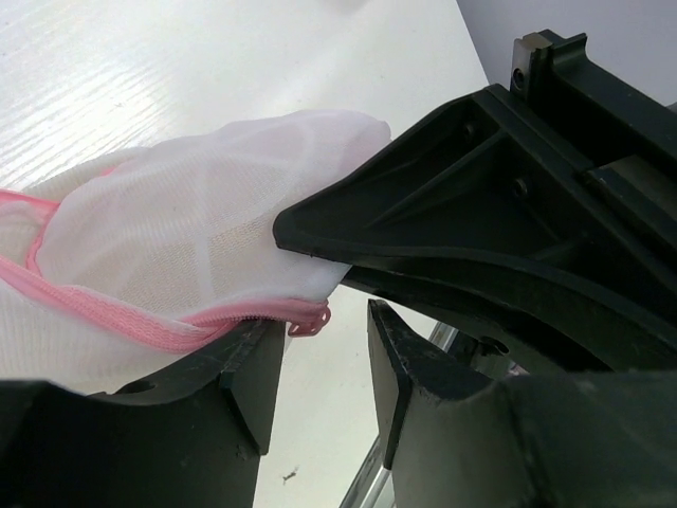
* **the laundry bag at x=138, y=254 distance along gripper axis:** 0.9 inches
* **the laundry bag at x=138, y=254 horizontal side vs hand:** left
